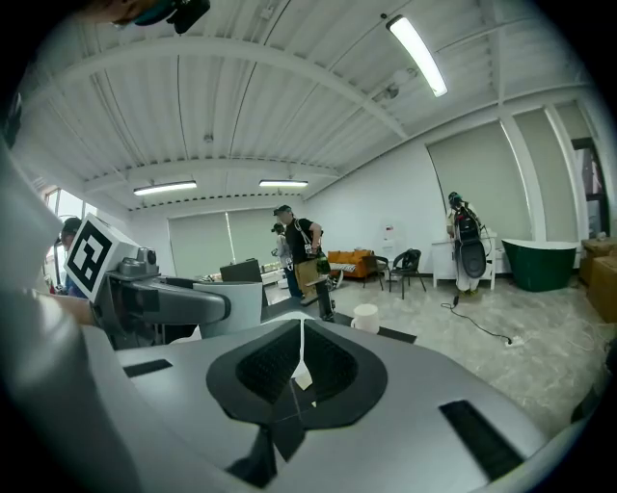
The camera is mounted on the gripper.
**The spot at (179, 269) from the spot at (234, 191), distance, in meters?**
approx. 2.67 metres

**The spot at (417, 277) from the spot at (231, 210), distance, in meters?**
approx. 4.99 metres

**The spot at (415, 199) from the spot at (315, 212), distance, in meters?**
approx. 3.08 metres

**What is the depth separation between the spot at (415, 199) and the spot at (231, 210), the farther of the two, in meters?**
approx. 1.55 metres

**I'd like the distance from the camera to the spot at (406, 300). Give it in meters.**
approx. 1.84 metres

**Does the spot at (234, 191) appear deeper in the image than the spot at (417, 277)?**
yep

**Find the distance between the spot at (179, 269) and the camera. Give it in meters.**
approx. 3.24 metres

